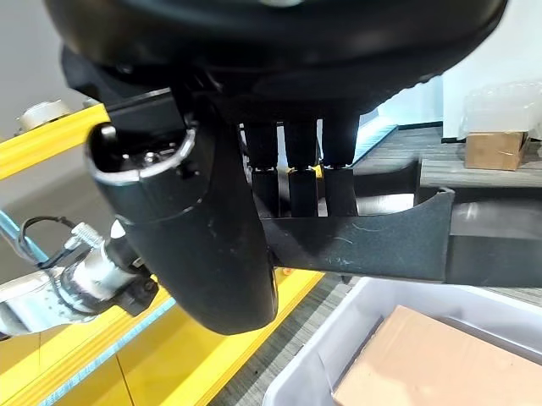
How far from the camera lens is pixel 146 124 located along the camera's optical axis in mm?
56

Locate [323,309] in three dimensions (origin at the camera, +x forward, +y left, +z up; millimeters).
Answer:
(949, -201, -374)

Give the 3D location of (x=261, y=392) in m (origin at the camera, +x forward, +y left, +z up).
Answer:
(0.761, 0.024, -0.550)

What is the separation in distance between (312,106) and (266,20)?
1.11 inches

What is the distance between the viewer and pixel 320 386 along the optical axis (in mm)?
452

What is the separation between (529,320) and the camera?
39.4 cm

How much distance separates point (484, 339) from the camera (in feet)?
1.488

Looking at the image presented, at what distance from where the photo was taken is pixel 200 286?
72mm

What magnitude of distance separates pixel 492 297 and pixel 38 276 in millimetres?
640

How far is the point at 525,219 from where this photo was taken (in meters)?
0.101

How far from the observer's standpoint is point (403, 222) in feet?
0.285

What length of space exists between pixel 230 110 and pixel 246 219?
0.029 metres

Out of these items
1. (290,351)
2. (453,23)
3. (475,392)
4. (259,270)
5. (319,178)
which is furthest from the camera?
(290,351)

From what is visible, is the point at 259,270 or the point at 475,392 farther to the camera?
the point at 475,392

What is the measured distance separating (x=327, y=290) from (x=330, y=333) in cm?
57.7

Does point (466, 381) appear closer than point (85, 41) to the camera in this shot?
No

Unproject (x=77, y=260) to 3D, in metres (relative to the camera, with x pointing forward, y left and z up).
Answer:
(0.253, 0.191, -0.052)

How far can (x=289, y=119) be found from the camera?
79mm

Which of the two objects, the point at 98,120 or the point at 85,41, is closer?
the point at 85,41

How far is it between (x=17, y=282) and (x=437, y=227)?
0.359 meters

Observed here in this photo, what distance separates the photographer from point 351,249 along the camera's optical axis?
0.093 meters

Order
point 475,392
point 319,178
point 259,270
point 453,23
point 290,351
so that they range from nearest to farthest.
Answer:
1. point 453,23
2. point 259,270
3. point 319,178
4. point 475,392
5. point 290,351

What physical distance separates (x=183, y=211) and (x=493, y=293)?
564 mm
